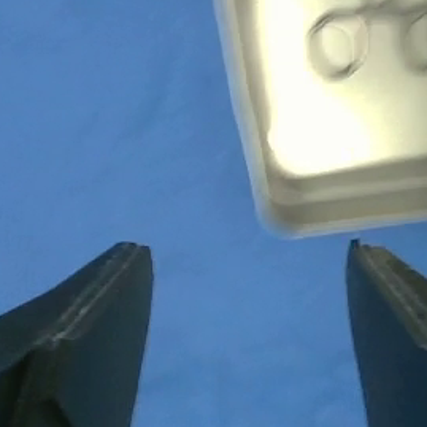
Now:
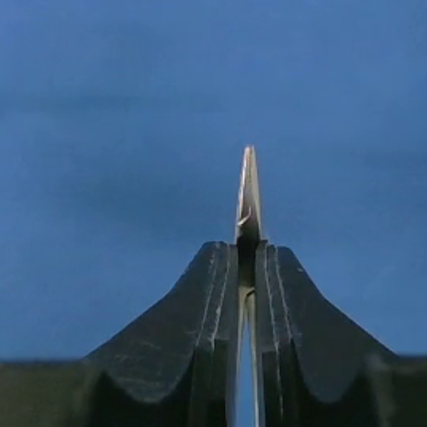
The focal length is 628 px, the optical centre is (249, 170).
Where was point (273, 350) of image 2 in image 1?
on the gripper
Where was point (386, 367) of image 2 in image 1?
on the gripper
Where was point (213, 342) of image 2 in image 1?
on the gripper
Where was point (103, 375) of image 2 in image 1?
on the gripper
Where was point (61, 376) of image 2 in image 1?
on the gripper
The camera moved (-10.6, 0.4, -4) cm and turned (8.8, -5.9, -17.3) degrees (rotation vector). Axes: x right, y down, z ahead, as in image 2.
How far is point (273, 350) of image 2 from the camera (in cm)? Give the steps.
In image 1: it moves with the camera, so can't triangulate
Estimated depth ≈ 8.4 cm
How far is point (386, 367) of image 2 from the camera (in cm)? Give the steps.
In image 1: it moves with the camera, so can't triangulate
Estimated depth ≈ 3.4 cm
